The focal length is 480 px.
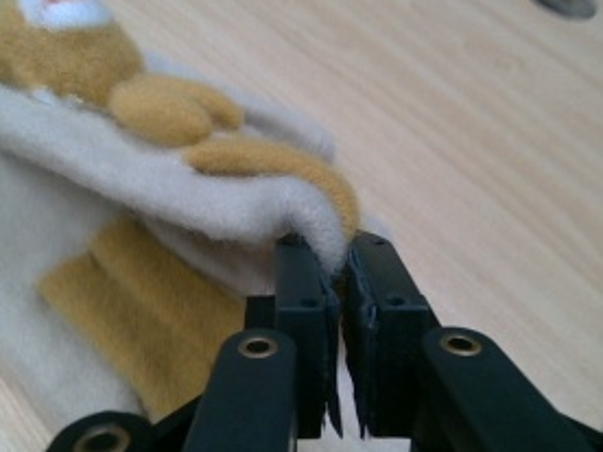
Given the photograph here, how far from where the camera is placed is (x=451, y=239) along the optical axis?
0.187 metres

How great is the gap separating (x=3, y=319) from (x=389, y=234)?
12.8cm

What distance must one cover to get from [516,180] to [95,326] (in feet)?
0.596

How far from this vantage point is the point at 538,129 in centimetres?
23.3

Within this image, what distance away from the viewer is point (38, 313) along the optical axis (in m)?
0.110

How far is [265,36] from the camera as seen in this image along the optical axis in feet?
0.764

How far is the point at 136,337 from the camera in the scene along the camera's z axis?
0.110m

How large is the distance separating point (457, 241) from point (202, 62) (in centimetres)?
13.5

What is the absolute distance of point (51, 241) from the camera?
0.398ft

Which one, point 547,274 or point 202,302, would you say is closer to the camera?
point 202,302

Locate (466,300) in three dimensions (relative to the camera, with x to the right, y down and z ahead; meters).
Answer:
(0.060, 0.027, 0.174)

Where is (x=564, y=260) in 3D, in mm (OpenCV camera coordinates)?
(106, 14, 193)

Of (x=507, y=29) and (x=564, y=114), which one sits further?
(x=507, y=29)

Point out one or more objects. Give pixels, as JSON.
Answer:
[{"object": "sock", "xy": [42, 160]}]

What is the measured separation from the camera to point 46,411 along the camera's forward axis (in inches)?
3.93

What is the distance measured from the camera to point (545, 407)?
0.056 m

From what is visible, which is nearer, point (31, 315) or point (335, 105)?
point (31, 315)

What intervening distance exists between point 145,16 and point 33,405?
18.5 cm
